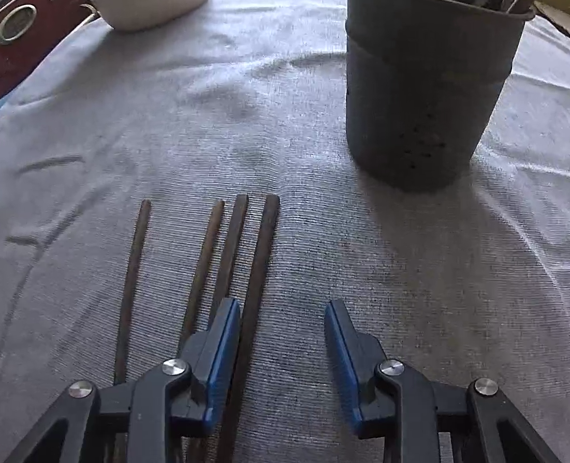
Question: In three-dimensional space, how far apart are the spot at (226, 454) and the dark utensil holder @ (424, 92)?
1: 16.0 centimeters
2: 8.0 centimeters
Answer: 1

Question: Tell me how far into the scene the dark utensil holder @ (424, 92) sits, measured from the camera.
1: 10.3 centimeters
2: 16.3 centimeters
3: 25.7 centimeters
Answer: 1

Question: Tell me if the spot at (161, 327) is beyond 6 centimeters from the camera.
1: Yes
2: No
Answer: 1

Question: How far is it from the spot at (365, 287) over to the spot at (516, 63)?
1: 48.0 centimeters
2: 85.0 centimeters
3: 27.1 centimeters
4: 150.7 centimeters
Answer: 3

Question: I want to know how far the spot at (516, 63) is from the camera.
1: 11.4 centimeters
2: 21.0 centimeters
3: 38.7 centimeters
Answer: 2

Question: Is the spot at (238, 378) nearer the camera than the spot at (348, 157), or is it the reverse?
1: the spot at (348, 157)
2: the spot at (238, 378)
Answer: 2

